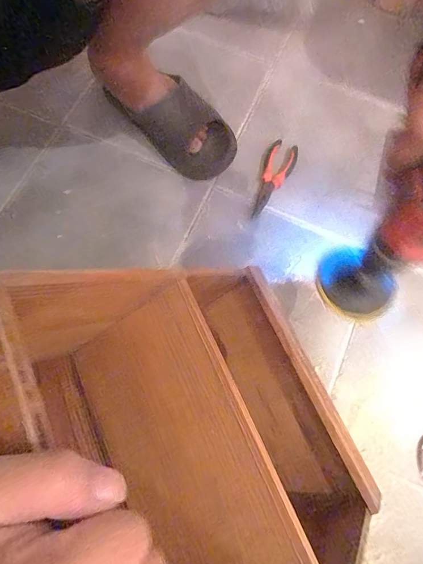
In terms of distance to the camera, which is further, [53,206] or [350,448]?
[53,206]

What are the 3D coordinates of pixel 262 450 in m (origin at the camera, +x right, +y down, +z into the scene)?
(0.042, 0.135, 0.299)

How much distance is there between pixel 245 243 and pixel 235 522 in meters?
0.387

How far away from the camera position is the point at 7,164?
25.18 inches

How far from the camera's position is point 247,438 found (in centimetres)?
30.3

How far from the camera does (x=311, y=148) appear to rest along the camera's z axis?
25.08 inches

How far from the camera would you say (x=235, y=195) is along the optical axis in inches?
23.98

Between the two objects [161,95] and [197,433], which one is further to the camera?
[161,95]

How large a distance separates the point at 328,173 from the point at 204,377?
46.6cm

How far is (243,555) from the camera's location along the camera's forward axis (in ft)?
0.992

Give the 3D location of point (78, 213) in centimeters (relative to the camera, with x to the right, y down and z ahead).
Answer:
(-22.6, -12.0, 62.4)

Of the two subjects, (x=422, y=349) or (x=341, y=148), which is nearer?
(x=422, y=349)

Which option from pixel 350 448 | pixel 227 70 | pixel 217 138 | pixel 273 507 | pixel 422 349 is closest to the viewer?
pixel 273 507

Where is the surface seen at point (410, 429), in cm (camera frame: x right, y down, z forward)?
(28.4, 20.8, 51.3)

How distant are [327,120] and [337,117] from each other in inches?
0.80

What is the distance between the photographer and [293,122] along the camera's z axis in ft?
2.157

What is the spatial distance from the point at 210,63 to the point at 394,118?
1.222 feet

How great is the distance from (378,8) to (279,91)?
1.032 ft

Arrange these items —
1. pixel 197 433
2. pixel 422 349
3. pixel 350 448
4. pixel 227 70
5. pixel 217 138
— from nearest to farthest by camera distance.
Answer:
1. pixel 197 433
2. pixel 350 448
3. pixel 422 349
4. pixel 217 138
5. pixel 227 70

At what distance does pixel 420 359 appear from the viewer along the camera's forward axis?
539 millimetres

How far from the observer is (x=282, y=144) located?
63.3cm

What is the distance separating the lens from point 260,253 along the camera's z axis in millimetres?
587

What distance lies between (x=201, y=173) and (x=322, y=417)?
1.381 feet
